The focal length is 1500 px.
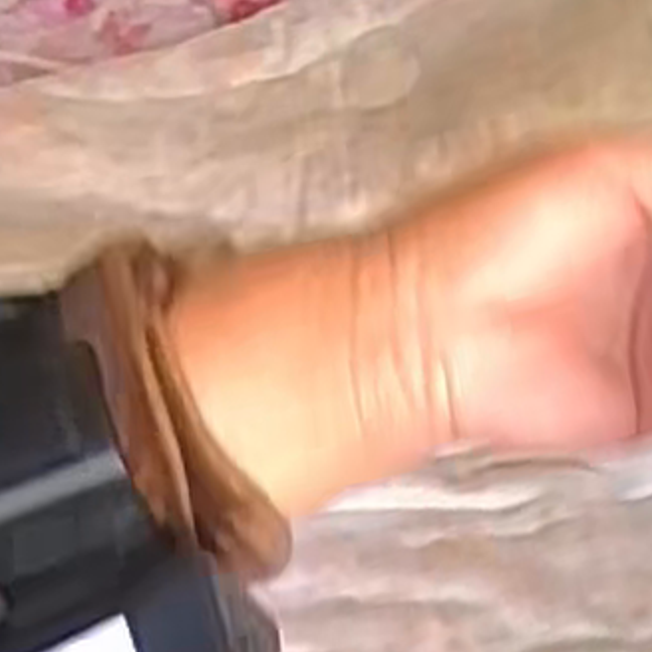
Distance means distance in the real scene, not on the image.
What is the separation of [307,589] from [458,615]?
63 mm

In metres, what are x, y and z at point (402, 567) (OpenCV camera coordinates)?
(0.033, 0.100, 0.643)

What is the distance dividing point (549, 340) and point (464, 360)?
21 millimetres

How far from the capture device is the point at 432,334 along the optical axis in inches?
13.80

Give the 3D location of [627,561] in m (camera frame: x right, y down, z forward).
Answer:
(0.126, 0.098, 0.630)

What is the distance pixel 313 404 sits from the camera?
0.350 metres

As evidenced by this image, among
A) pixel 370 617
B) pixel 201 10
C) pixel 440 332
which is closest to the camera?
pixel 440 332

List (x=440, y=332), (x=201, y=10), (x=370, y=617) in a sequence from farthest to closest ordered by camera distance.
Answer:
(x=201, y=10) > (x=370, y=617) > (x=440, y=332)

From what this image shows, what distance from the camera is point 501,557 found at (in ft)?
2.110

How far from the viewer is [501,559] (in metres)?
0.643

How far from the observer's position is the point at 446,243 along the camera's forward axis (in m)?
0.353

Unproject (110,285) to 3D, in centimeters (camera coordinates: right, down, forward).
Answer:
(-4.8, -1.0, 34.6)

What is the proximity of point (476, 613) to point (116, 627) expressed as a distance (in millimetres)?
333

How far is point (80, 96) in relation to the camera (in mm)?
778

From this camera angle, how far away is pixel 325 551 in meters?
0.649

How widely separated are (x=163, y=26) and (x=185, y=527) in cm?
52.7

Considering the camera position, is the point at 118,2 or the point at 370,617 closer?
the point at 370,617

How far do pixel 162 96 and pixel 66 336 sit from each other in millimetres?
436

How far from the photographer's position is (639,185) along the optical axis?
13.79 inches

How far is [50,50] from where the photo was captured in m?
0.837
